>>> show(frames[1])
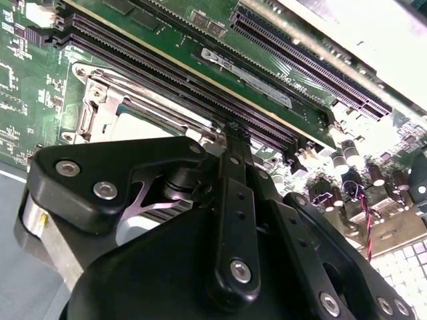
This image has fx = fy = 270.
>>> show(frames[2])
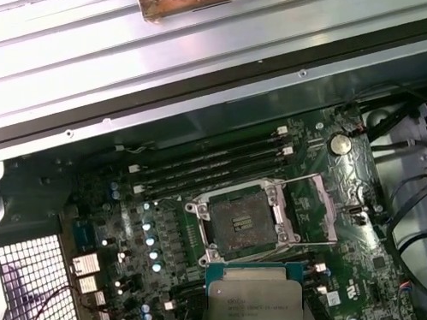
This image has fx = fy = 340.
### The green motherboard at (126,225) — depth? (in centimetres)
34.2

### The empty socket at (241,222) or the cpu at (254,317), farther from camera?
empty socket

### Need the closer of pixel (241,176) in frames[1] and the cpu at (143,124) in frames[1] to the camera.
pixel (241,176) in frames[1]

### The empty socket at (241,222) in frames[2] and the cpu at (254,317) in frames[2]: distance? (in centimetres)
18.4

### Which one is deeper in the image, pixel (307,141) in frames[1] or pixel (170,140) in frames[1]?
pixel (307,141) in frames[1]

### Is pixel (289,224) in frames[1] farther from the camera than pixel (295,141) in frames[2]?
no

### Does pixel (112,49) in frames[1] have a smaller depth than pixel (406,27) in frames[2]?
yes

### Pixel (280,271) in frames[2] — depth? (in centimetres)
15.5

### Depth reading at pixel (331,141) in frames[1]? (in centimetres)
12.4

